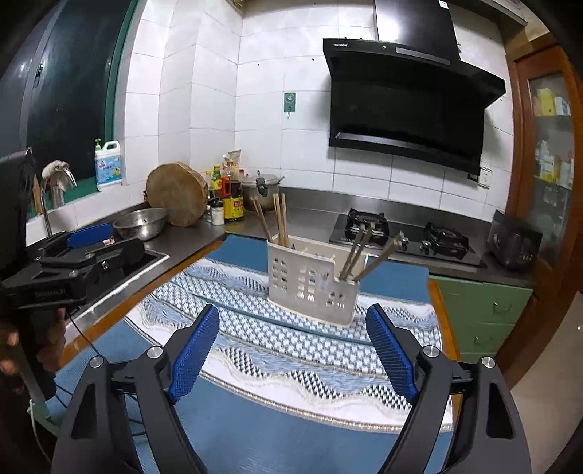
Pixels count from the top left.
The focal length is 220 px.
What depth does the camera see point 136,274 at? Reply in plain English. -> The depth of point 136,274 is 23.3 inches.
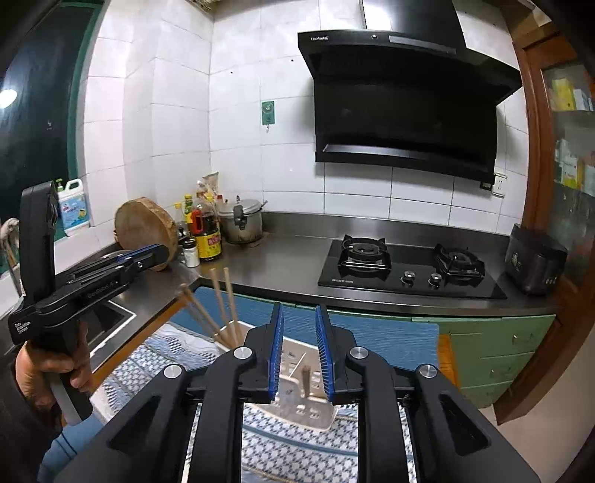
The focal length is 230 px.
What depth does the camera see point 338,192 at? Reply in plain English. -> The depth of point 338,192 is 42.7 inches.
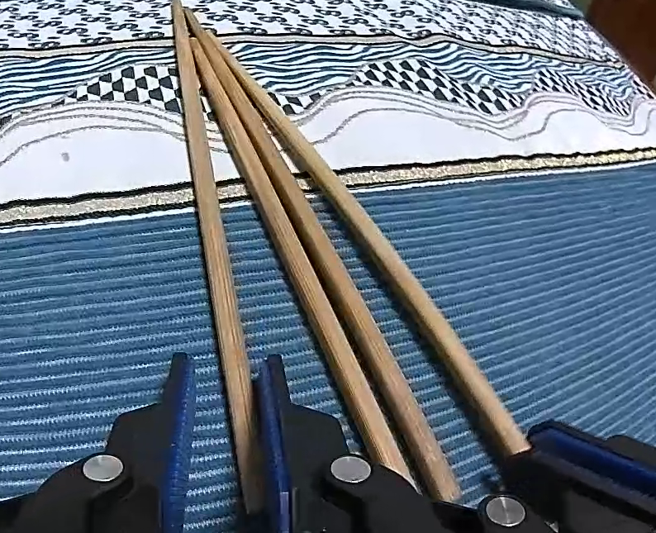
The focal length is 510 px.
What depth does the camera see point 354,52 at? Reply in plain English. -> The depth of point 354,52 is 9.5 inches.
